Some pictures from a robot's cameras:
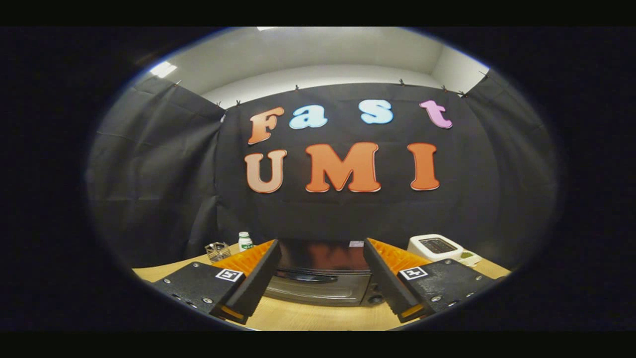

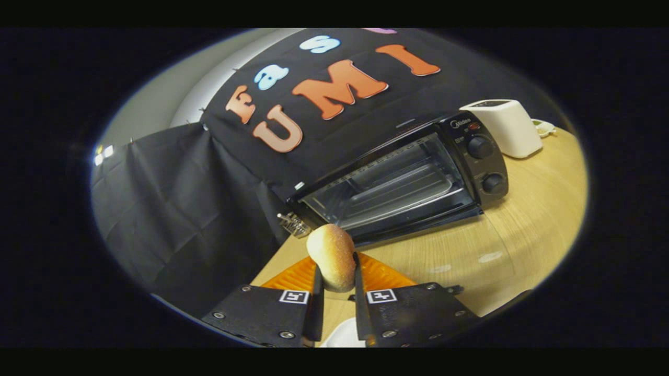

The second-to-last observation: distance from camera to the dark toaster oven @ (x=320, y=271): 28 cm.
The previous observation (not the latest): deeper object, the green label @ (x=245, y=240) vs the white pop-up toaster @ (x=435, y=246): The green label.
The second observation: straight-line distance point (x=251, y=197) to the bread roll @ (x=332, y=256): 104 cm.
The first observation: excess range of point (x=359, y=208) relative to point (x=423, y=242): 36 cm.
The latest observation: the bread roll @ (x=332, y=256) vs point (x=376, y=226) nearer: The bread roll @ (x=332, y=256).
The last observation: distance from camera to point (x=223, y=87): 65 cm.
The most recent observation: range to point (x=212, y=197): 79 cm.
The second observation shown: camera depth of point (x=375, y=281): 10 cm.
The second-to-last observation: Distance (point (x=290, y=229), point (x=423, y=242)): 66 cm.
